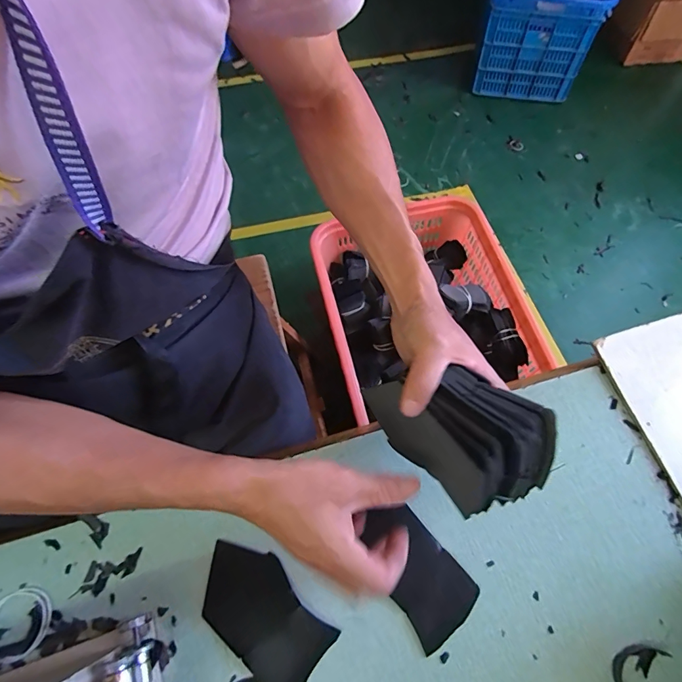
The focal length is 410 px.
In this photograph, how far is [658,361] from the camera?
446mm

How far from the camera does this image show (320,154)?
0.38m

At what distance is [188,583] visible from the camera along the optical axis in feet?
1.29

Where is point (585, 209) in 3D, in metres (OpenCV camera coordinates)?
(0.968, -0.521, 1.564)

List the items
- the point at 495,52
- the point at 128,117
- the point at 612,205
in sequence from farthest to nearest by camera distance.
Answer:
the point at 495,52 > the point at 612,205 > the point at 128,117

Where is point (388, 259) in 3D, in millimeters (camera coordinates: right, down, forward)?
(45, -76, 377)

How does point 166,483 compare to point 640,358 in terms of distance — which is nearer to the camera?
point 166,483

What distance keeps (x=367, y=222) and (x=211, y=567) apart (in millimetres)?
364

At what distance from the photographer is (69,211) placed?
0.763 feet

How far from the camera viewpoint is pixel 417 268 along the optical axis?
363mm

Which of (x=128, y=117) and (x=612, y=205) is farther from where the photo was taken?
(x=612, y=205)

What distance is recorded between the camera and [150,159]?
235mm

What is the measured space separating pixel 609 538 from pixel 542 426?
0.21 m

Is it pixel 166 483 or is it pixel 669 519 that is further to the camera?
pixel 669 519

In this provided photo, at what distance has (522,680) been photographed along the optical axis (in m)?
0.35

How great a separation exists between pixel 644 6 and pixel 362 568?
2.54 metres

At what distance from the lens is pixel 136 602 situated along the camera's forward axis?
1.283 ft

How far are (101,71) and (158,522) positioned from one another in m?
0.39

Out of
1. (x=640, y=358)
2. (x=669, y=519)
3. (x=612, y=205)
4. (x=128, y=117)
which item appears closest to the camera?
(x=128, y=117)

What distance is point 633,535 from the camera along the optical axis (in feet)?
1.27

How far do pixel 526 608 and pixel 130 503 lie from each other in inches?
14.09

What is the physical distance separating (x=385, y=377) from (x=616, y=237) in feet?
3.88

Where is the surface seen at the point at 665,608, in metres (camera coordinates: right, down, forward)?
(0.304, 0.250, 0.363)
